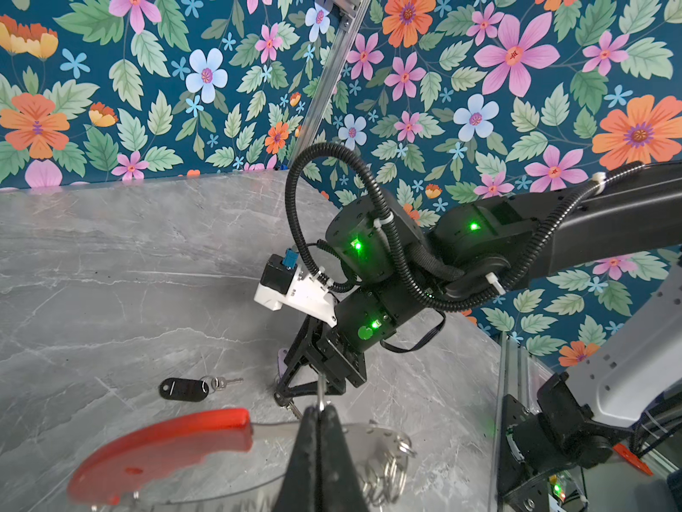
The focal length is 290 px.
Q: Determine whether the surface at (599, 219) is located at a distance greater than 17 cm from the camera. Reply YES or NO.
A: YES.
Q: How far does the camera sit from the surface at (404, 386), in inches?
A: 18.0 in.
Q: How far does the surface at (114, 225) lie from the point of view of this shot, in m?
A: 0.400 m.
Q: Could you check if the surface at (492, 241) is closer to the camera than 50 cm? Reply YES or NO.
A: YES.
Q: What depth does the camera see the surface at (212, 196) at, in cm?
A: 56.6 cm.
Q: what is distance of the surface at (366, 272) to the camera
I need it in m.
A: 0.261 m.
